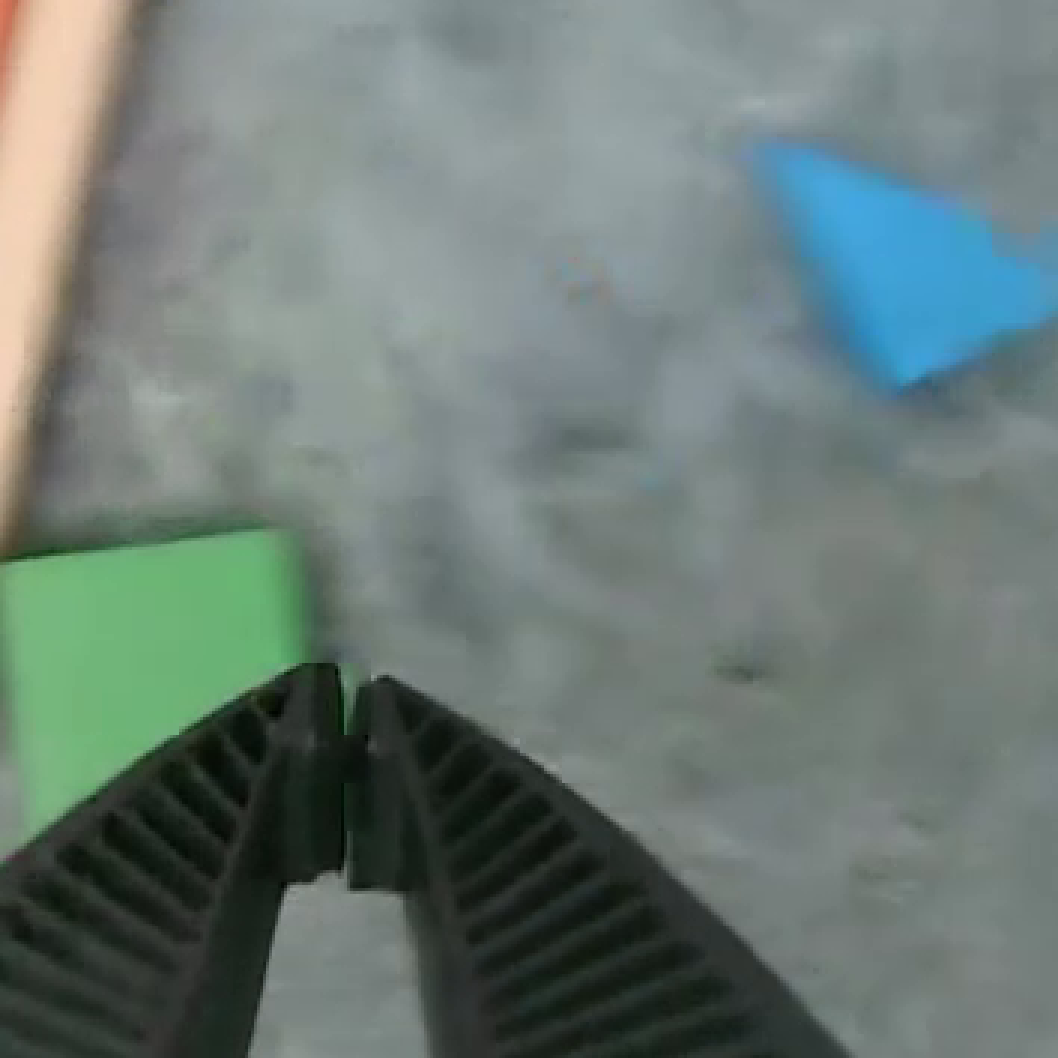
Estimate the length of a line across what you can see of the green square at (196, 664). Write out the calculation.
Physical size ≈ 3.8 cm
Endpoints: (6, 699), (306, 644)
Size in pixels = sqrt((306 - 6)^2 + (699 - 644)^2) = 305 px
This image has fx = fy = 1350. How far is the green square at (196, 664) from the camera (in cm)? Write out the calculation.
Depth = focal length * physical size / size in pixels = 1350 * 3.8 / 305 = 16.8 cm
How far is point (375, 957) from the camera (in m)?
0.183
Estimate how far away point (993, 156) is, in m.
0.182
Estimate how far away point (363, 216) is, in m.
0.177
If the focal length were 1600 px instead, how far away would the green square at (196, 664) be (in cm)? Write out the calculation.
Depth = focal length * physical size / size in pixels = 1600 * 3.8 / 305 = 19.9 cm
